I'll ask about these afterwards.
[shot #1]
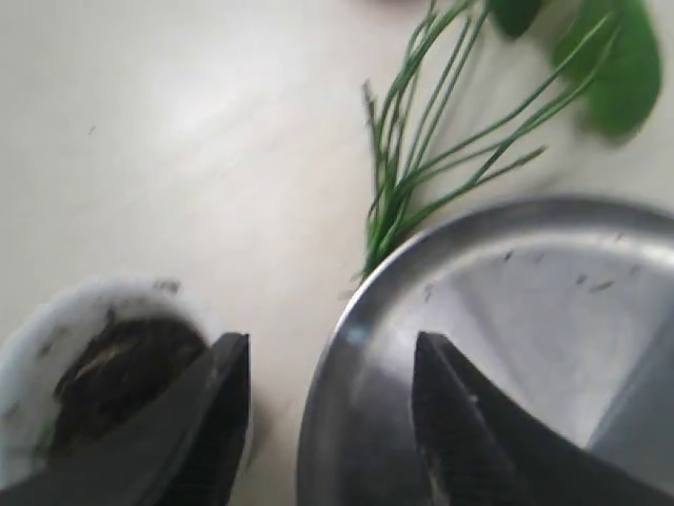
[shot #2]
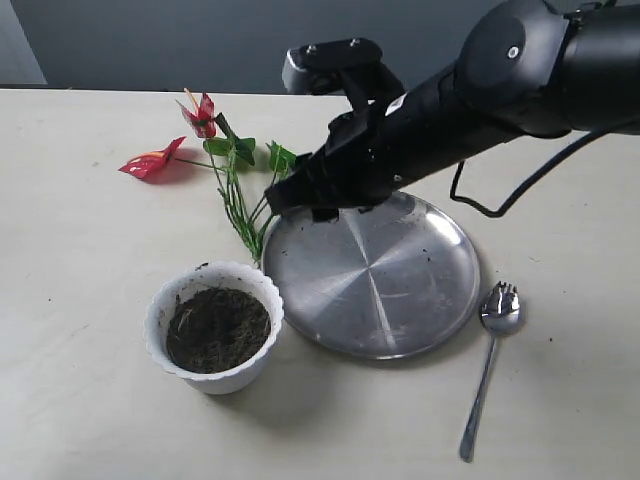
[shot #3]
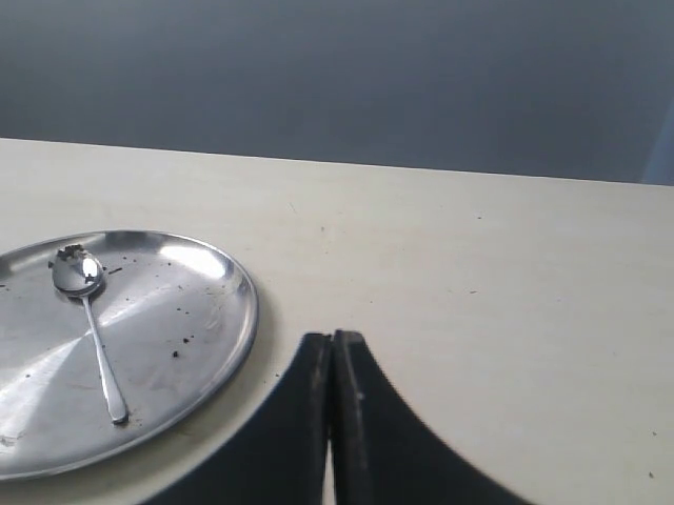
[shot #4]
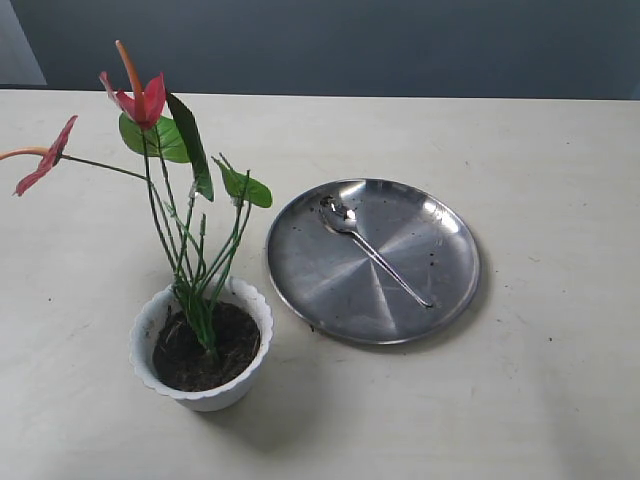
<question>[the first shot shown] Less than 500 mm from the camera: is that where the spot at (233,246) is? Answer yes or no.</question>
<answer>Yes.</answer>
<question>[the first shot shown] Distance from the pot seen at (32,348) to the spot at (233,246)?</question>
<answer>122 mm or so.</answer>
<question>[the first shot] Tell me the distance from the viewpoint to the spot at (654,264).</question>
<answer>Depth: 259 mm.</answer>
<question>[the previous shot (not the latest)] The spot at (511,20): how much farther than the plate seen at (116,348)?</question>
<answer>The spot at (511,20) is farther by 439 mm.</answer>
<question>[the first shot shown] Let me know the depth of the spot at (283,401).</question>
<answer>282 mm.</answer>
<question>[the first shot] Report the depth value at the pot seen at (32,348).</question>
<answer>Estimated at 232 mm.</answer>
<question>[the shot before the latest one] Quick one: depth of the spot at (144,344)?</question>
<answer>It's about 379 mm away.</answer>
